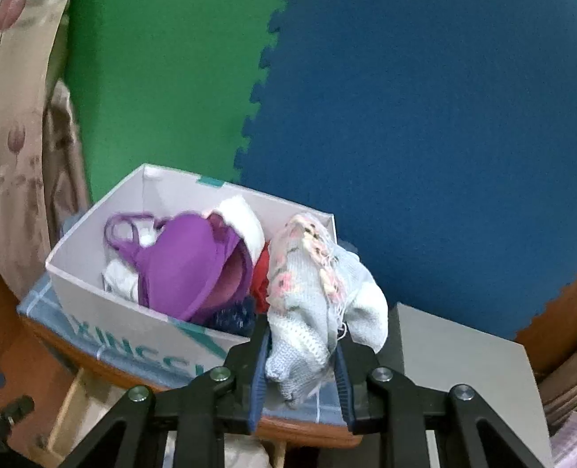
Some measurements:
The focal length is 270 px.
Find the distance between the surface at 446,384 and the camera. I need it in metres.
approximately 0.363 m

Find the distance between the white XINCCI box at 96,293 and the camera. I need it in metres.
approximately 0.180 m

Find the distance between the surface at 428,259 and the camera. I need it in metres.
approximately 0.579 m

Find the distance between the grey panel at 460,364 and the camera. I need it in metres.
approximately 0.409 m

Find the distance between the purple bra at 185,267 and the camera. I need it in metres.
approximately 0.226 m

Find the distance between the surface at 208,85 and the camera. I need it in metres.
approximately 0.490 m

